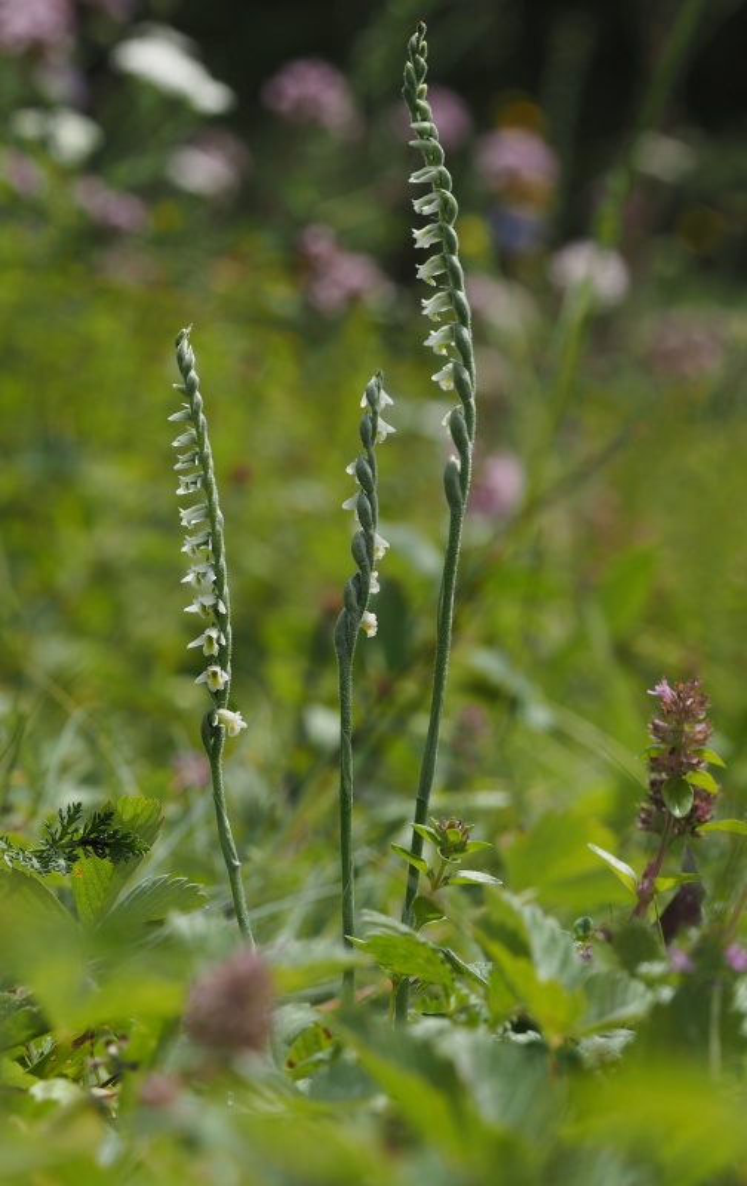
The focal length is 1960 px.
If I set the plant stem near (224, 827) beside the tall flower spike near (463, 415), which one is bigger?
the tall flower spike

From the camera, how far is the green leaf near (108, 873)?
416 millimeters

Jaw opening for the purple wildflower near (676, 755)?
13 millimeters

How long would the hairy green stem near (226, 632) be if I held it up to a ruler?
128 millimeters

Figure out the length of the spiral flower arrangement near (353, 624).
128 millimeters

